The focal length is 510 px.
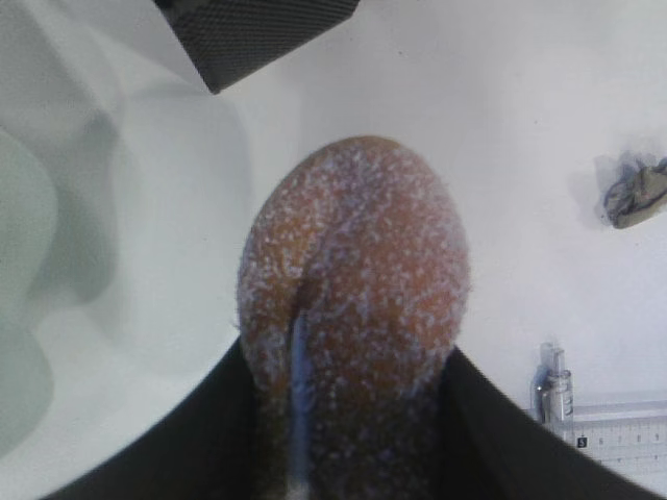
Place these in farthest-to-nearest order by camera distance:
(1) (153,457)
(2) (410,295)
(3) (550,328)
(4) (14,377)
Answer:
(3) (550,328) → (4) (14,377) → (2) (410,295) → (1) (153,457)

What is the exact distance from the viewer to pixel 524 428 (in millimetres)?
78

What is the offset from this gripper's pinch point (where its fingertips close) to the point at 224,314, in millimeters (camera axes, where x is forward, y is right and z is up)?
(110, -52, -5)

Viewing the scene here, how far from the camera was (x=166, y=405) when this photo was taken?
23.1 cm

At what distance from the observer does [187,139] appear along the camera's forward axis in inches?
8.72

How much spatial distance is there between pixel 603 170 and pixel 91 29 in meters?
0.237

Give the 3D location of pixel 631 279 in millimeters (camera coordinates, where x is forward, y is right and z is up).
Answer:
(253, 145, -23)

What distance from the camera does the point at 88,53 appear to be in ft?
0.698

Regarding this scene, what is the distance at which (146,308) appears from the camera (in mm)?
226

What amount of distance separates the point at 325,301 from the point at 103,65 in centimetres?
17.6

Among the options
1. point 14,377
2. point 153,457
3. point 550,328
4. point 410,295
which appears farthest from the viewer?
point 550,328

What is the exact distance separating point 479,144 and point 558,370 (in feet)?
0.379

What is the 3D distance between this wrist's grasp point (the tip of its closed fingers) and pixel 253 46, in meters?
0.130

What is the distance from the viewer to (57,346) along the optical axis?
22.2cm

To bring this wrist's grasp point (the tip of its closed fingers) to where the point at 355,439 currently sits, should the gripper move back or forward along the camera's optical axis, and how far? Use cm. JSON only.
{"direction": "back", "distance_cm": 3.3}

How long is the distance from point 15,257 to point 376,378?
18.5 cm

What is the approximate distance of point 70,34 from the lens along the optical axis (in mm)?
211

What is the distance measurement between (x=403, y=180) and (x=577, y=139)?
180mm

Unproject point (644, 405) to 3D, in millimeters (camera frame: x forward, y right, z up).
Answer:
(259, 156, -87)

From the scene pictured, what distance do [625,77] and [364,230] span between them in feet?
0.696

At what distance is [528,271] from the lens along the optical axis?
246mm

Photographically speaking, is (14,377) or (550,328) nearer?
(14,377)

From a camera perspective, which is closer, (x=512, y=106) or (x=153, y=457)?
(x=153, y=457)

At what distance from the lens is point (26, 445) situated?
8.84 inches

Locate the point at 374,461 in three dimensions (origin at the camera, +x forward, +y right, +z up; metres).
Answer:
(0.088, 0.007, -0.039)

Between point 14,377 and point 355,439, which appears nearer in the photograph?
point 355,439

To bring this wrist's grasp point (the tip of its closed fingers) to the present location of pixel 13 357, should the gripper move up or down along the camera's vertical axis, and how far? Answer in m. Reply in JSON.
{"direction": "down", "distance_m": 0.021}
